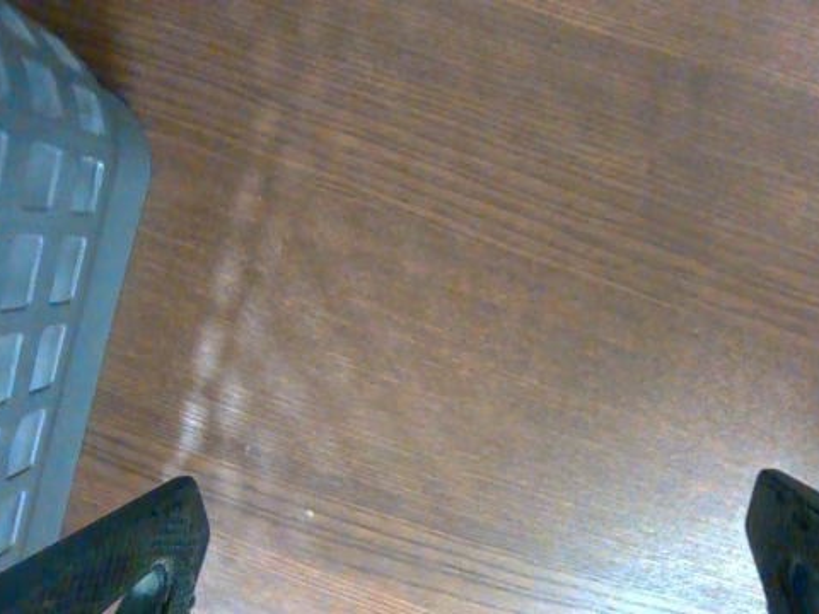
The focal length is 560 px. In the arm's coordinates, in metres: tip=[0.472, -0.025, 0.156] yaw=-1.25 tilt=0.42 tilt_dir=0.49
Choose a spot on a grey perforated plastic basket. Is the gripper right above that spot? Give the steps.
Grey perforated plastic basket: pixel (41, 154)
Going straight down, the gripper lands at: (504, 367)
Offset right in the image ≈ -0.153 m
Offset up in the image ≈ 0.080 m
Image right, in the arm's axes = (cos(yaw), sin(yaw)) = (cos(-1.25), sin(-1.25)) = (0.315, -0.949)
Image up, in the arm's axes = (-sin(yaw), cos(yaw)) = (0.949, 0.315)
Move = offset right × image right + offset up × image up = -0.153 × (0.315, -0.949) + 0.080 × (0.949, 0.315) = (0.028, 0.170) m
Target = tip + move = (0.472, -0.025) + (0.028, 0.170) = (0.500, 0.145) m
Distance to move = √(0.028² + 0.170²) = 0.172 m
Lined up (within 0.02 m)? 0.172 ≥ 0.02, so no
